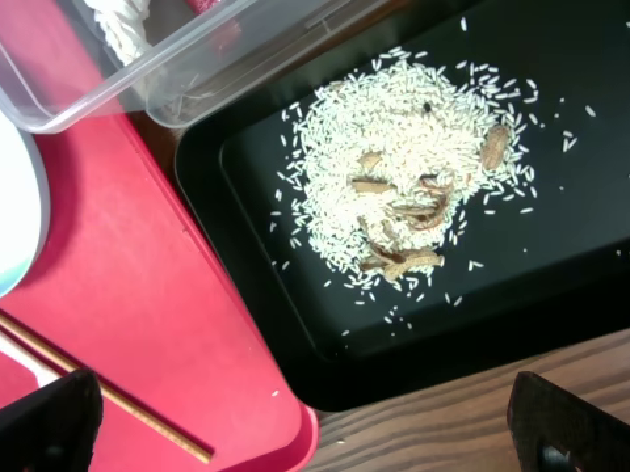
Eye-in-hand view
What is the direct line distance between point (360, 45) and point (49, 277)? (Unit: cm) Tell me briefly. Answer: About 27.3 cm.
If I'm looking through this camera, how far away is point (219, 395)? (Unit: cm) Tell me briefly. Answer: Approximately 31.2 cm.
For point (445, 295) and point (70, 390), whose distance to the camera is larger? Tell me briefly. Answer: Farther: point (445, 295)
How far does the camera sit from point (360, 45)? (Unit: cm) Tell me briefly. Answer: 21.4 cm from the camera.
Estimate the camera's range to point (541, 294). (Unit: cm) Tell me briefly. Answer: It's roughly 25.2 cm from the lens.
